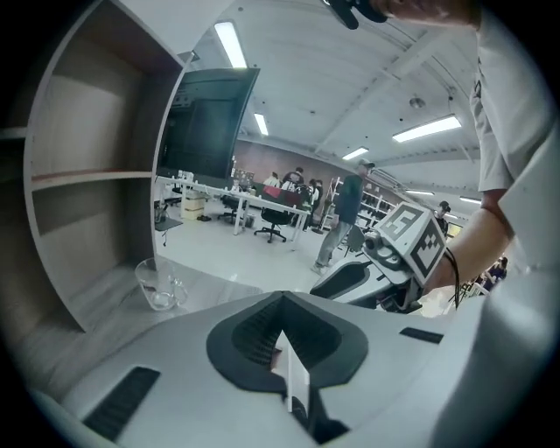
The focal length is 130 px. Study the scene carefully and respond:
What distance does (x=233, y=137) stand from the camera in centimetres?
61.4

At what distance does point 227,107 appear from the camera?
54.8 cm

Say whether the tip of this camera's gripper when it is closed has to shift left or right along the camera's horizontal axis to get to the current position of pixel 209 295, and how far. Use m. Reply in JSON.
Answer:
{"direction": "left", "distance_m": 0.192}

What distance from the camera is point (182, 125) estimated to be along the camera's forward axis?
0.56 meters

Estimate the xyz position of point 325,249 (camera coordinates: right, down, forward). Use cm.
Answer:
(68.2, 36.8, 186.0)

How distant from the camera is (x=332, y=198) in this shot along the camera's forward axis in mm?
4614

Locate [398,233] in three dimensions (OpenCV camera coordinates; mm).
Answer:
(149, 10, 132)

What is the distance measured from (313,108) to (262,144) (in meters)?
2.67

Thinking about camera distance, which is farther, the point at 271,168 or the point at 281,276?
the point at 271,168

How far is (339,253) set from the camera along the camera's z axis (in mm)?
3004

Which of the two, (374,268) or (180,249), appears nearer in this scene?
(374,268)

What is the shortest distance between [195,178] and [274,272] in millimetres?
2152

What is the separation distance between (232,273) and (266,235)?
4.713ft

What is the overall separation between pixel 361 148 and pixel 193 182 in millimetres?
3738

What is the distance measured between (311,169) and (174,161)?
4.70m

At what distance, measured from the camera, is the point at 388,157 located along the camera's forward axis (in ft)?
9.77

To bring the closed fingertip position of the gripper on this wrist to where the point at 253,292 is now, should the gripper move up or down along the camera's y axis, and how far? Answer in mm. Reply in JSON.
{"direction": "down", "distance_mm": 147}

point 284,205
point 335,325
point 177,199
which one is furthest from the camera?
point 177,199

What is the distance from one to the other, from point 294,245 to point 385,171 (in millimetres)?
4372

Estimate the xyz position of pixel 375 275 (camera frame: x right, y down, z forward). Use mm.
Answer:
(129, 68, 147)

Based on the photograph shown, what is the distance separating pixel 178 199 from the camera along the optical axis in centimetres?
333.3

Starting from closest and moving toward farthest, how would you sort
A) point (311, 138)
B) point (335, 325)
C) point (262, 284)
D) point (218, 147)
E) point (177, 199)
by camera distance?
point (335, 325), point (218, 147), point (262, 284), point (177, 199), point (311, 138)

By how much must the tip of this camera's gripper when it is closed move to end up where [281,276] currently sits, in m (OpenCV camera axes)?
(0.015, 0.623, 1.530)

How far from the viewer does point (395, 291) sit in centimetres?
12.5

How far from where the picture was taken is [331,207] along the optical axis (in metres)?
4.68

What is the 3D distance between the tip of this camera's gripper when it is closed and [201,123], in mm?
893
